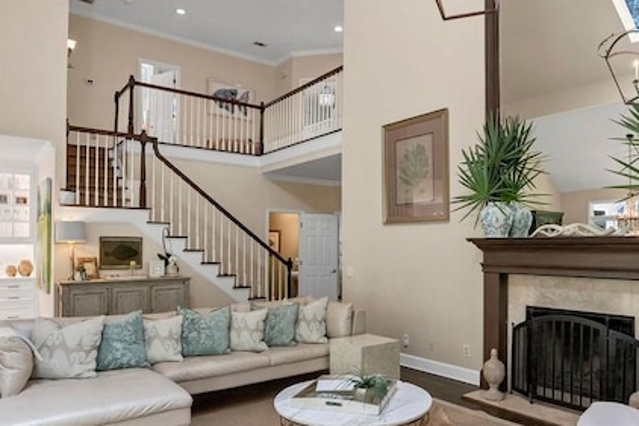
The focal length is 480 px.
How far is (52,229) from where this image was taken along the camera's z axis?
6463 mm

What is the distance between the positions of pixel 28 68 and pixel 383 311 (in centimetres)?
498

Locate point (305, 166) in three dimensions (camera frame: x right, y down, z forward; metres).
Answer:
(-0.21, -0.79, 8.40)

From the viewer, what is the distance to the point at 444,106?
505 cm

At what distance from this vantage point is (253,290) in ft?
27.4

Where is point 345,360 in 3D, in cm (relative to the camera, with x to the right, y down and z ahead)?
(25, 135, 435)

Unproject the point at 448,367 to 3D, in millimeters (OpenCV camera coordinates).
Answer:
(1350, 1608, 4801)

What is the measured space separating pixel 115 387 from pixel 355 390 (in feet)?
5.09

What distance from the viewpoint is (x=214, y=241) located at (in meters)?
8.27

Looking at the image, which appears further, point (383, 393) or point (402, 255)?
point (402, 255)

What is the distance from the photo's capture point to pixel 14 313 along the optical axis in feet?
25.0

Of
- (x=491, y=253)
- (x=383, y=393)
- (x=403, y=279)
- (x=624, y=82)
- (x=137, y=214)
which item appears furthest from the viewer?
(x=137, y=214)

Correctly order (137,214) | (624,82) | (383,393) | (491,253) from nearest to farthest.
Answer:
(383,393)
(624,82)
(491,253)
(137,214)

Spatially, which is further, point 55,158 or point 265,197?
point 265,197

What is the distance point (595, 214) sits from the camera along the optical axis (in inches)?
143

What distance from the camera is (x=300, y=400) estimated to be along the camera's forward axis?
2.71m

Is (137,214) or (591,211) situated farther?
(137,214)

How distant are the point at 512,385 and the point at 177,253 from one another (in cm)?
533

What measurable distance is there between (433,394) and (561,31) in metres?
3.42

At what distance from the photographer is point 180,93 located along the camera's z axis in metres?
8.55

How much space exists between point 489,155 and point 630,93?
1.17 m

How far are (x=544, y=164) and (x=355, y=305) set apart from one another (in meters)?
3.03

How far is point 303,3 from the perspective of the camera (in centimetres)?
879
